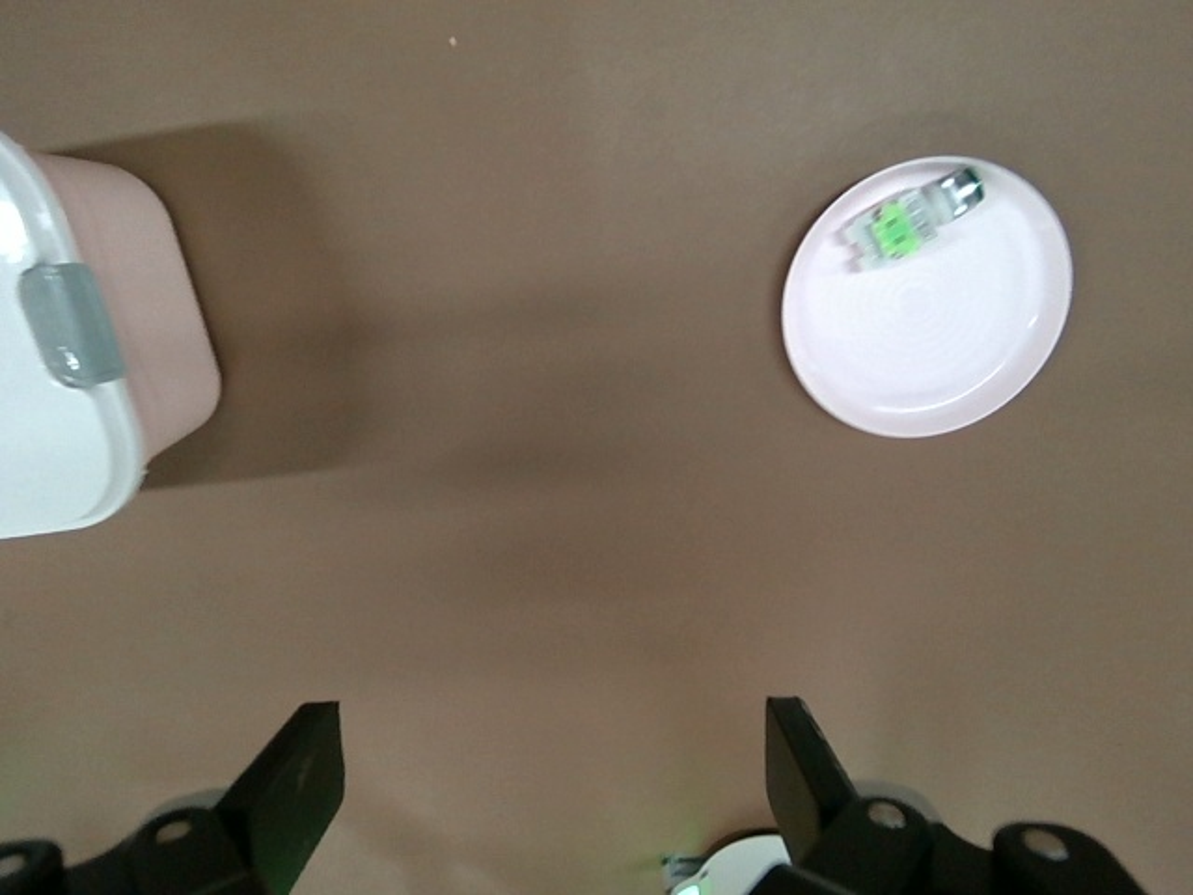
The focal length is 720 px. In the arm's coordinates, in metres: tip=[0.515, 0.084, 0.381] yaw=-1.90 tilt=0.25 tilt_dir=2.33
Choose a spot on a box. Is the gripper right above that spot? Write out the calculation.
Box: pixel (56, 427)
Going straight down, the gripper lands at: (642, 357)
Gap right in the image ≈ -0.327 m
Gap up in the image ≈ -0.011 m
Image right, in the arm's axes = (cos(yaw), sin(yaw)) = (cos(-1.90), sin(-1.90)) = (-0.323, -0.946)
Image up, in the arm's axes = (-sin(yaw), cos(yaw)) = (0.946, -0.323)
Move = gap right × image right + gap up × image up = -0.327 × (-0.323, -0.946) + (-0.011) × (0.946, -0.323) = (0.095, 0.313) m
Target = tip + move = (0.515, 0.084) + (0.095, 0.313) = (0.610, 0.397) m
Distance to move = √(0.095² + 0.313²) = 0.327 m
Lined up (within 0.02 m)? 0.327 ≥ 0.02, so no
